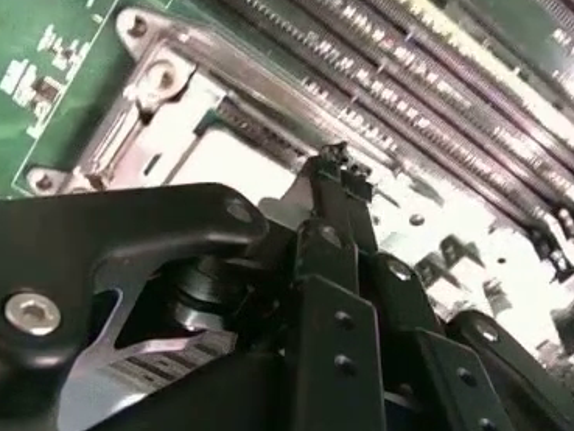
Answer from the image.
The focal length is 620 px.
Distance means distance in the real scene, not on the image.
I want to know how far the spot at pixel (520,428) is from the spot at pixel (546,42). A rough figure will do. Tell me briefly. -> I'd say 96 mm.
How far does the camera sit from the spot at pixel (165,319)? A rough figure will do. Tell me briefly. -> Somewhere near 106 mm.
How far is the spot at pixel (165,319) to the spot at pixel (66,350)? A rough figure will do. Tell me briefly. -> Best guess: 37 mm.
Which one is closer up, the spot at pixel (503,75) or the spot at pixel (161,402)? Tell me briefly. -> It looks like the spot at pixel (161,402) is nearer.
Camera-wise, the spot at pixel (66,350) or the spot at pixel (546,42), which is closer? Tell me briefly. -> It looks like the spot at pixel (66,350) is nearer.
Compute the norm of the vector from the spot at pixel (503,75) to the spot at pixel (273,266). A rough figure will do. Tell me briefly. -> Straight line: 84 mm.
